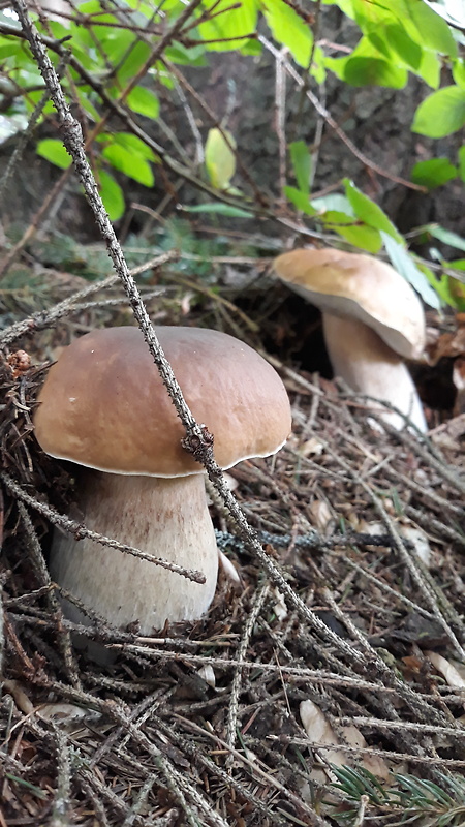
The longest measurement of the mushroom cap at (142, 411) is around 9.4 centimeters.
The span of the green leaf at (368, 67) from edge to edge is 2.4 centimeters.
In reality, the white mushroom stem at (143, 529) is 7.7 centimeters wide.
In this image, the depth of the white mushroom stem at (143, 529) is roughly 27.1 centimeters.
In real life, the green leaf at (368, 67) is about 4.7 centimeters long.
